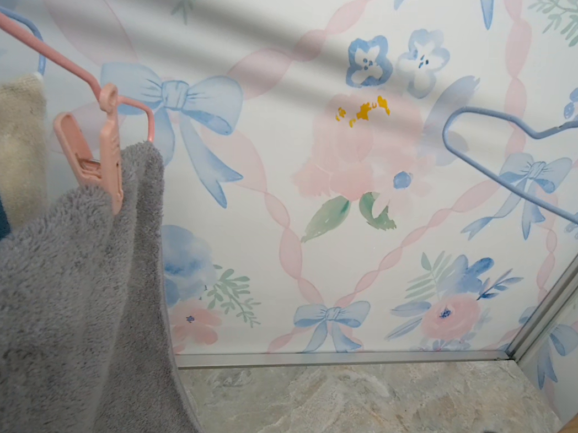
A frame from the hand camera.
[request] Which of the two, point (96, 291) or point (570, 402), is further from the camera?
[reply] point (570, 402)
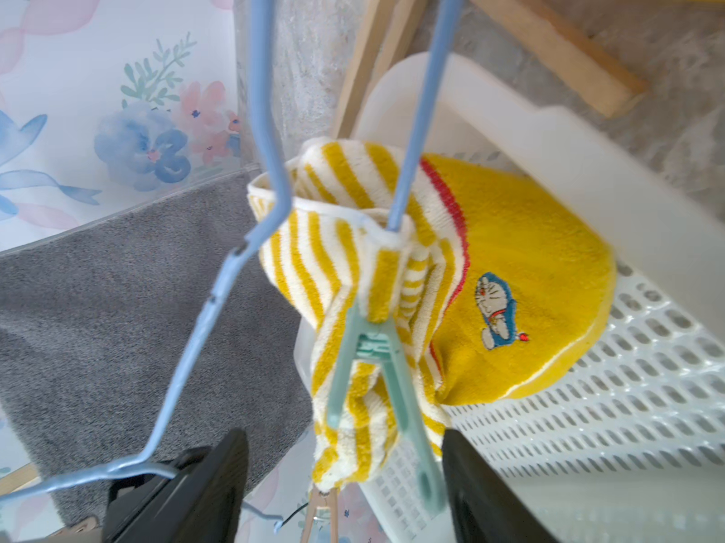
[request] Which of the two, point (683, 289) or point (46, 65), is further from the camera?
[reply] point (46, 65)
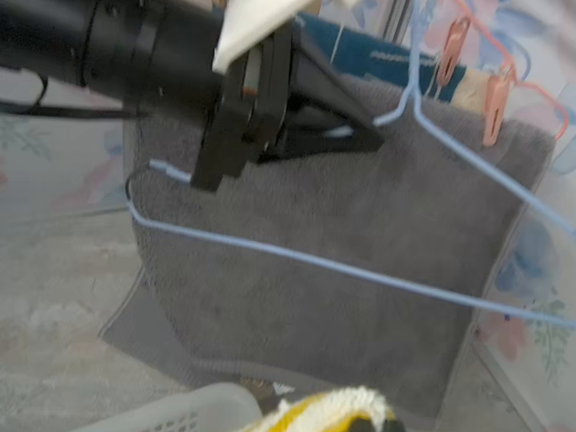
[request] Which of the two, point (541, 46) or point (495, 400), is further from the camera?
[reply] point (495, 400)
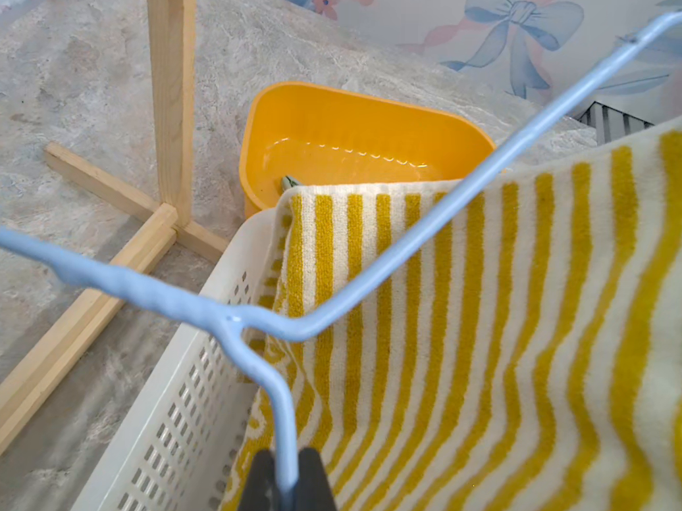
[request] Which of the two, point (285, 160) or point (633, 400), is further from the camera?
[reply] point (285, 160)
